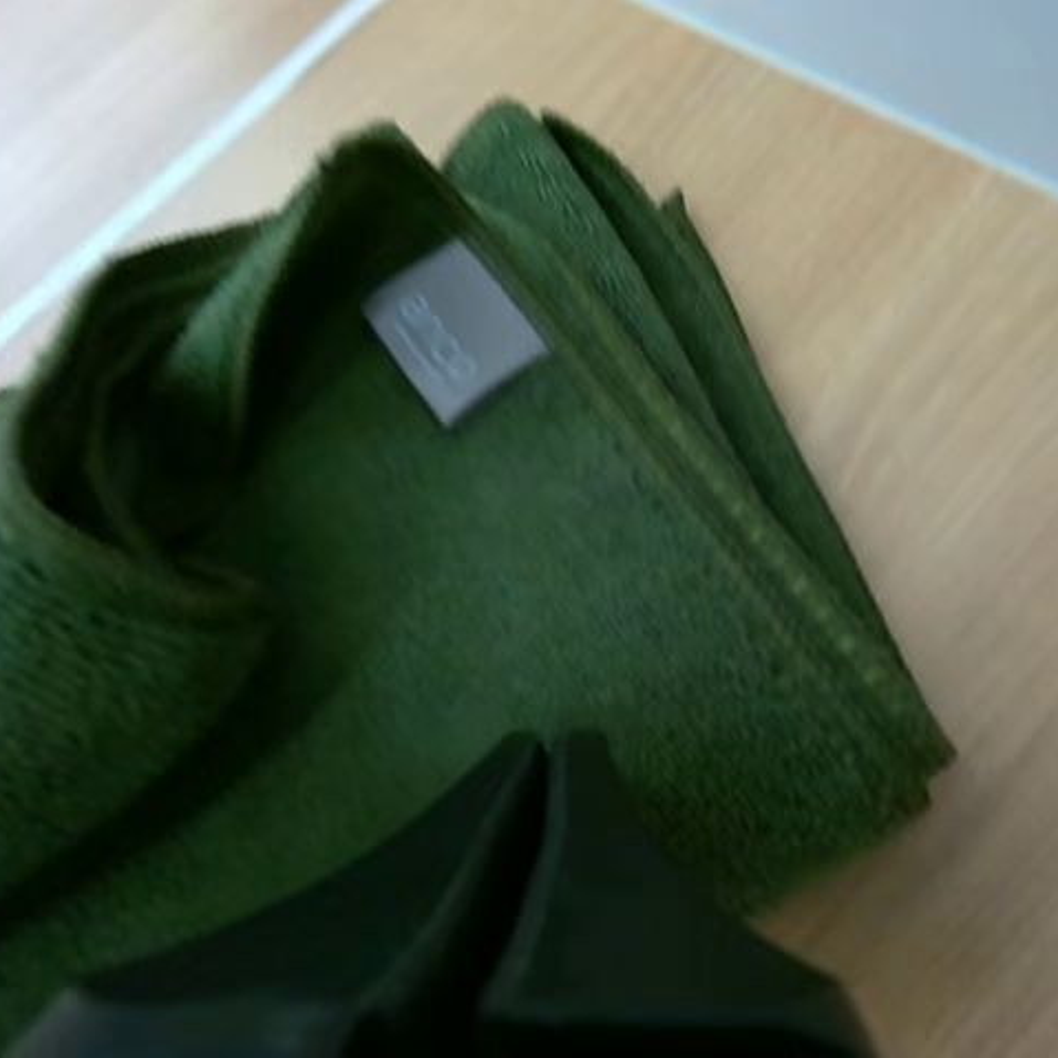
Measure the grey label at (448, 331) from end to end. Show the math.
True size ≈ 2.5 cm
Edges: (401, 368), (505, 289)
Apparent size = √((505 - 401)² + (368 - 289)²) = 131 px
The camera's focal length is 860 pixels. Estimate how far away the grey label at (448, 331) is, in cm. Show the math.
Distance from the camera = focal length · true size / apparent size = 860 · 2.5 / 131 = 16.4 cm
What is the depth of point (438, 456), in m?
0.16
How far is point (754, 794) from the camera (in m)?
0.13
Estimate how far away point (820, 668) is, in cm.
13.2
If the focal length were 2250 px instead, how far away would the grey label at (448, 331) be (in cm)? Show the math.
Distance from the camera = focal length · true size / apparent size = 2250 · 2.5 / 131 = 42.9 cm
